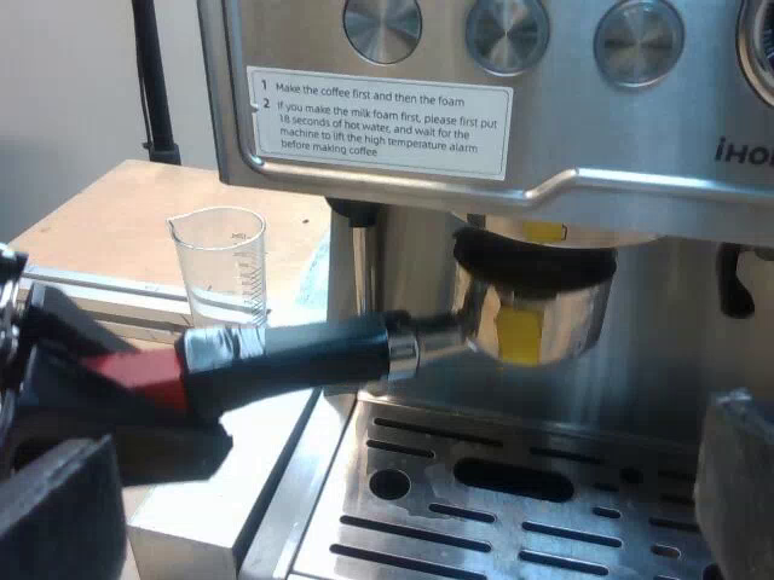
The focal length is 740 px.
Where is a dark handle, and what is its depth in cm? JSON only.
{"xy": [302, 351], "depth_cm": 26.0}
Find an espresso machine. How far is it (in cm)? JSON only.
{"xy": [484, 73], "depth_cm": 18.3}
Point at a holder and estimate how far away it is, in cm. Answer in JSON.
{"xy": [532, 317], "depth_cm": 25.0}
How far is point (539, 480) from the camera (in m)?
0.350
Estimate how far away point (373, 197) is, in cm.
20.7
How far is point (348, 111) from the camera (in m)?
0.194
